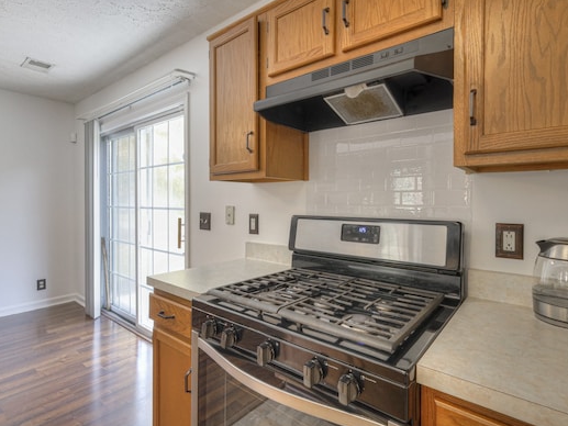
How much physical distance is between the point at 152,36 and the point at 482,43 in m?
2.19

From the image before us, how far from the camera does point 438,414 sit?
698 mm

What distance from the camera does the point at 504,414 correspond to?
0.62m

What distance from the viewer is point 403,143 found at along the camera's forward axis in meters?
1.33

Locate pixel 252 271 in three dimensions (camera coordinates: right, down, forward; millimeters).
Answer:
(-160, 298, 1637)

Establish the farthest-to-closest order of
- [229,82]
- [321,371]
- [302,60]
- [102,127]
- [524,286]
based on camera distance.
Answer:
1. [102,127]
2. [229,82]
3. [302,60]
4. [524,286]
5. [321,371]

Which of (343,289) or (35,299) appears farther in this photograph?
(35,299)

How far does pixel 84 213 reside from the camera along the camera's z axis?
388 cm

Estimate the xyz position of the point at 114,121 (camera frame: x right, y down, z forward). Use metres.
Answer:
(-1.72, -0.94, 3.29)

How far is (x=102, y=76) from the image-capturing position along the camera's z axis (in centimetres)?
306

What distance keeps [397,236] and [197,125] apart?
165 centimetres

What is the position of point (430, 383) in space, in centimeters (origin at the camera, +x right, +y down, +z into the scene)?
(32, 37, 69)

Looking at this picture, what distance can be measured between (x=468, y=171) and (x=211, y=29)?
1.92 metres

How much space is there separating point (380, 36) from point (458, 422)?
114 centimetres

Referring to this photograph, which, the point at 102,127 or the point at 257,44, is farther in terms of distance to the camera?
the point at 102,127

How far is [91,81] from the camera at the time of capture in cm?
322

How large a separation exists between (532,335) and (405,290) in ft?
1.31

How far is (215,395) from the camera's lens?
3.84 ft

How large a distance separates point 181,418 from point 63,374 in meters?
1.55

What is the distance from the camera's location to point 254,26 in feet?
4.89

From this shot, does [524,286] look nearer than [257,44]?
Yes

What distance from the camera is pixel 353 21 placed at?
1.16 m

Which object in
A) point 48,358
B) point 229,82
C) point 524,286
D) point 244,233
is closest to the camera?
point 524,286
